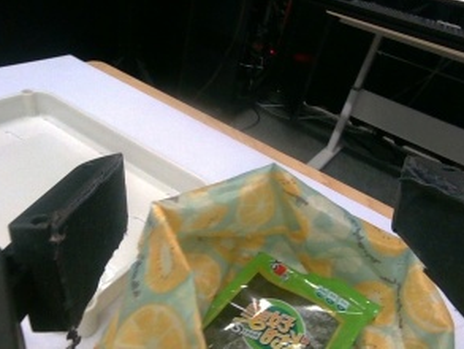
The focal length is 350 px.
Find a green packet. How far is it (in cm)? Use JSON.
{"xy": [281, 308], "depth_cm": 28.4}
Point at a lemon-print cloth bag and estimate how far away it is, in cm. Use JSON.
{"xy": [255, 213], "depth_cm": 27.7}
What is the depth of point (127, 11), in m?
1.52
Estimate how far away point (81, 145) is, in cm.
46.1
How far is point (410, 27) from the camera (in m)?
1.01
